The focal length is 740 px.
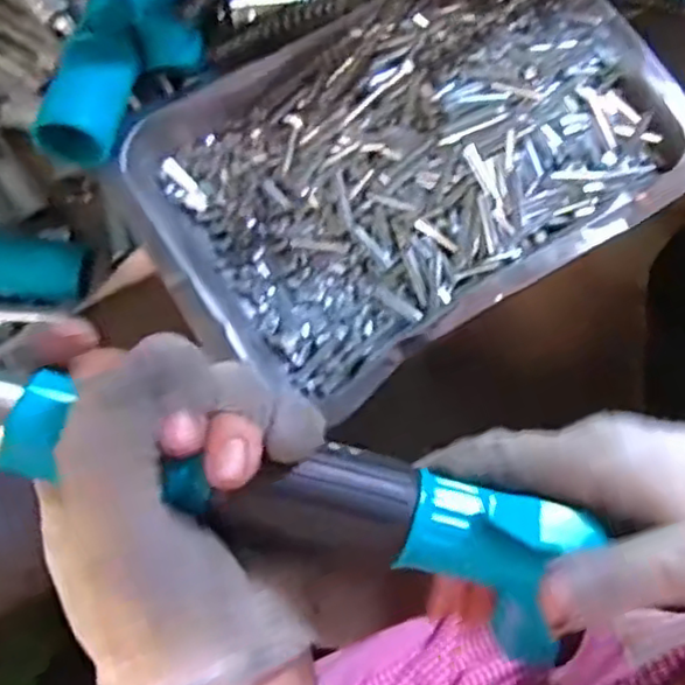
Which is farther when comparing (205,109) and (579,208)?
(205,109)

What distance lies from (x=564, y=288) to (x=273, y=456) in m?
0.712

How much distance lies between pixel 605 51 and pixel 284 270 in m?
0.194

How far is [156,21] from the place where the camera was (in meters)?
0.382

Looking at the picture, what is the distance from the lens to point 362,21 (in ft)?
1.230

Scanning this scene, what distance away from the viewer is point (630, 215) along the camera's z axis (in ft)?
1.086

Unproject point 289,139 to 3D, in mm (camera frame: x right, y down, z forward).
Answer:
(-21, -102, 383)

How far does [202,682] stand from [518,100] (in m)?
0.275

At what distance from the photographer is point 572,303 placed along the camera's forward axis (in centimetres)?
87.6

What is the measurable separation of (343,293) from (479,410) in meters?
0.576

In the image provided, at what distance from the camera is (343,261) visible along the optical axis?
1.201 feet

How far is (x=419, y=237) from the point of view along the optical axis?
0.354m

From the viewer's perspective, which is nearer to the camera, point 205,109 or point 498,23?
point 498,23

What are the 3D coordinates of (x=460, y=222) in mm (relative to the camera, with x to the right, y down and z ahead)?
(59, -58, 346)

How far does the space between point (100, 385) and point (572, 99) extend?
258 mm

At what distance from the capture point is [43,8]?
39.9 cm

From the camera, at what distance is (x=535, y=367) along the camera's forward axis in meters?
0.890

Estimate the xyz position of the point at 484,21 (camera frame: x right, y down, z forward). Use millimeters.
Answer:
(73, -160, 355)

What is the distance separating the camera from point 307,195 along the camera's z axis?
1.231 ft

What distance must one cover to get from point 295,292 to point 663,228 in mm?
623
